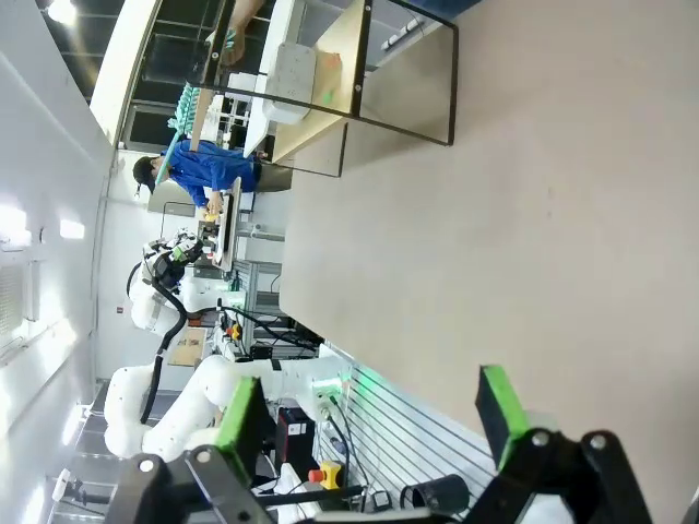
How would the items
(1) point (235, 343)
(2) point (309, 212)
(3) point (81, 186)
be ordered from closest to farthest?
(2) point (309, 212)
(1) point (235, 343)
(3) point (81, 186)

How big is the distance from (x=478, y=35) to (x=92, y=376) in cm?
604.1

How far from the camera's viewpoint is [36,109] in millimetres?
2313

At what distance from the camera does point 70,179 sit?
11.474 feet

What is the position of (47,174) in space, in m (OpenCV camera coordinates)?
(-2.849, -0.901, 2.830)

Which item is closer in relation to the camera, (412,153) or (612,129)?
(612,129)

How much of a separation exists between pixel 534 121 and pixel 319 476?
1.029 m

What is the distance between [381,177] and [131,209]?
5.378 m

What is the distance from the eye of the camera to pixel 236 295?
2460mm

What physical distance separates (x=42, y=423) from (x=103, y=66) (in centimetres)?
444.5

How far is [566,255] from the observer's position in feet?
1.138

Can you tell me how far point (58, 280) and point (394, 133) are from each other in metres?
4.202

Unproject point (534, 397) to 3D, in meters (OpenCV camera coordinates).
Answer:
(0.192, 0.133, 0.363)

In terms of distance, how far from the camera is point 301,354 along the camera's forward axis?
259.0 centimetres

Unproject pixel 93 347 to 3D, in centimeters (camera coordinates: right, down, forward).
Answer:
(-383.2, 116.1, 489.9)

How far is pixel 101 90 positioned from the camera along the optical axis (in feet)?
13.604

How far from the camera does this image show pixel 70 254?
3769 millimetres

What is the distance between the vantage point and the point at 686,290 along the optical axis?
0.229m

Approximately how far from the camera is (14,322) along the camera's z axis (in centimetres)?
233.0

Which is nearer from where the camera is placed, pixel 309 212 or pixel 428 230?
pixel 428 230

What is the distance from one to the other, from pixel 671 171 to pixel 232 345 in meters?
2.574

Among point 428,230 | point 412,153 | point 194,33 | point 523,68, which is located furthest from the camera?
point 194,33

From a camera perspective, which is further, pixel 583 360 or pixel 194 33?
pixel 194 33
